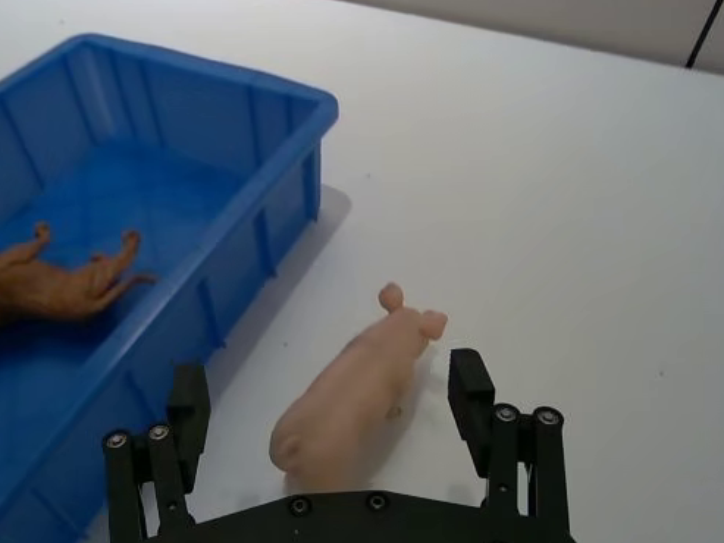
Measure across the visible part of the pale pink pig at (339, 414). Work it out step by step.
True size: about 8.1 cm
Endpoints: (293, 486), (408, 309)
Size in pixels = sqrt((408 - 293)^2 + (486 - 309)^2) = 211 px
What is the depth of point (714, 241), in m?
0.31
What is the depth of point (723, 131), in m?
0.38
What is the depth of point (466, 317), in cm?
28.2
